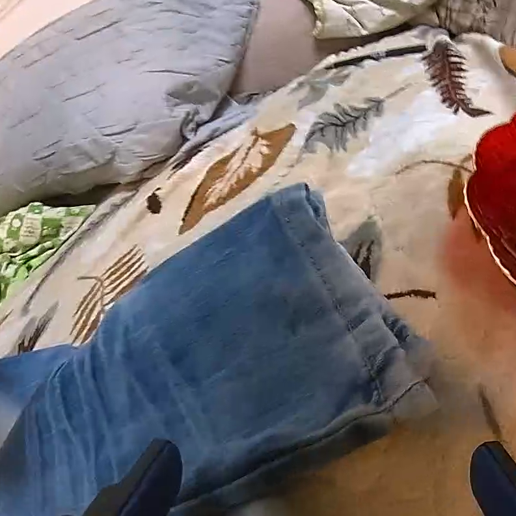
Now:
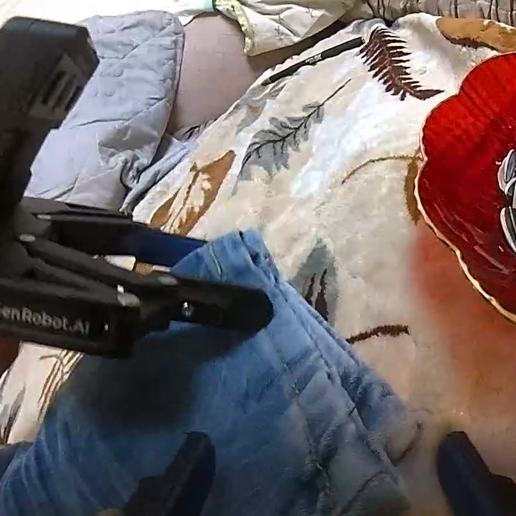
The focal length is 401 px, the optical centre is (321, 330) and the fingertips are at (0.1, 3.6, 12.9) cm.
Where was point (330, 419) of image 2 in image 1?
[383, 345]
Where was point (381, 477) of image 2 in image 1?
[421, 384]
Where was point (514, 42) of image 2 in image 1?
out of view
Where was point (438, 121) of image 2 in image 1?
[489, 141]
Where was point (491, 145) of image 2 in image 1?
out of view
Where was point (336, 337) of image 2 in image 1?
[377, 292]
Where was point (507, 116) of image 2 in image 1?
out of view
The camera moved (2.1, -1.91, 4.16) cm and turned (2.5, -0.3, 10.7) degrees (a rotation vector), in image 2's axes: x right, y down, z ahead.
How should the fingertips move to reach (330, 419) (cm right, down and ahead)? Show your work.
Same point in image 1: (383, 345)
Lens distortion: small
Corrected for the turn = (383, 345) rotated by (-2.5, 0.3, -10.7) degrees = (389, 350)
Shift in y = 350 − 419 = -69 px
Pixels from centre = 350 − 330 = 20 px
Depth = (focal length × move down − pixels from centre × move ahead) / shift = (401 × (-1.91) − 20 × 4.16) / (-69) = (-765.91 − 83.2) / (-69) = -849.11 / (-69) = 12.3 cm
Right of the camera = (x − centre x) × depth / focal length = (330 − 321) × 12.3 / 401 = 0.3 cm
Down from the camera = (y − centre y) × depth / focal length = (419 − 330) × 12.3 / 401 = 2.7 cm
From the fingertips = (right, down, depth) − fingertips = (0.3, 2.7, 12.3) − (0.1, 3.6, 12.9) = (0.2, -0.9, -0.6) cm
Would closing now pinch that exact spot? yes
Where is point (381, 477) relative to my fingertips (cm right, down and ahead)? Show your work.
Same point in image 1: (421, 384)
Lens distortion: small
Corrected for the turn = (421, 384) rotated by (-2.5, 0.3, -10.7) degrees = (434, 382)
Shift in y = 382 − 477 = -95 px
Pixels from centre = 382 − 330 = 52 px
Depth = (focal length × move down − pixels from centre × move ahead) / shift = (401 × (-1.91) − 52 × 4.16) / (-95) = (-765.91 − 216.32) / (-95) = -982.23 / (-95) = 10.3 cm
Right of the camera ≈ 1.6 cm
Down from the camera ≈ 4.0 cm
From the fingertips = (right, down, depth) − fingertips = (1.6, 4.0, 10.3) − (0.1, 3.6, 12.9) = (1.5, 0.4, -2.6) cm
Would closing now pinch that exact spot? maybe
